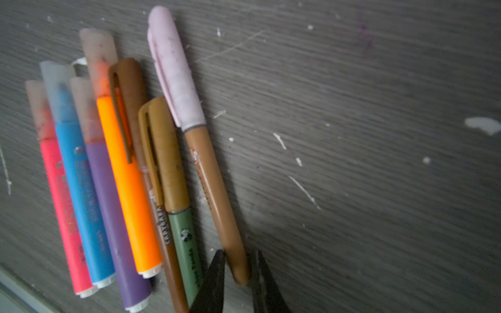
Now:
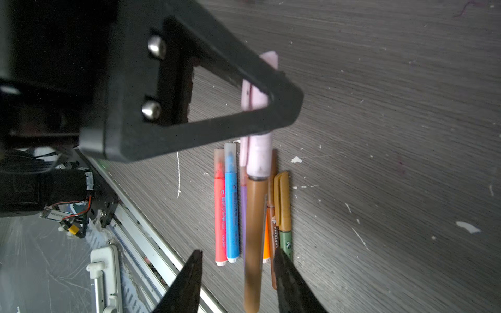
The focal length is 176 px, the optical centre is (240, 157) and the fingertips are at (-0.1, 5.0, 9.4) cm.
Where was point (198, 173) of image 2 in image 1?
[29, 142]
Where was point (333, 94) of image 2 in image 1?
out of view
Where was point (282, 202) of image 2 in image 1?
[162, 158]
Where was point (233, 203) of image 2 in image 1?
[82, 182]
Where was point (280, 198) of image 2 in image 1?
[154, 151]
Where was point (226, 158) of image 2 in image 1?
[52, 97]
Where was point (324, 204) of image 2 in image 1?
[240, 144]
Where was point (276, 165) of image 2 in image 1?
[148, 91]
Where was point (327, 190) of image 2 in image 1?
[241, 116]
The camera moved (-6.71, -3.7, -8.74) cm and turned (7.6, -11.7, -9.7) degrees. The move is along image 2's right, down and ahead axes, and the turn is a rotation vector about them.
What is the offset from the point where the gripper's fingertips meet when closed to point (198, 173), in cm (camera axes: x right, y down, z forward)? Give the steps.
Match in image 1: (29, 142)
Lens distortion: small
Corrected for the turn = (29, 142) rotated by (-7.6, 11.7, 9.7) degrees = (104, 140)
Disparity in x = 104 − 198 = -94 px
Pixels from centre = 104 − 240 = -136 px
Depth = (focal length × move right − pixels from centre × move ahead) ÷ disparity = (176 × (-6.71) − (-136) × (-8.74)) ÷ (-94) = (-1180.96 − 1188.64) ÷ (-94) = -2369.6 ÷ (-94) = 25.2 cm
Right of the camera ≈ -6.1 cm
Down from the camera ≈ 2.1 cm
Offset = (right, down, depth) − fingertips = (-6.1, 2.1, 25.2) − (-0.1, 5.0, 9.4) = (-6.0, -2.9, 15.8) cm
Between the fingers? no
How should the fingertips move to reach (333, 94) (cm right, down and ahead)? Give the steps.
Match in image 1: out of view, so can't triangulate
Depth ≈ 18.4 cm
Right of the camera ≈ 9.8 cm
Down from the camera ≈ -6.3 cm
Offset = (right, down, depth) − fingertips = (9.8, -6.3, 18.4) − (-0.1, 5.0, 9.4) = (9.9, -11.3, 9.0) cm
Between the fingers? no
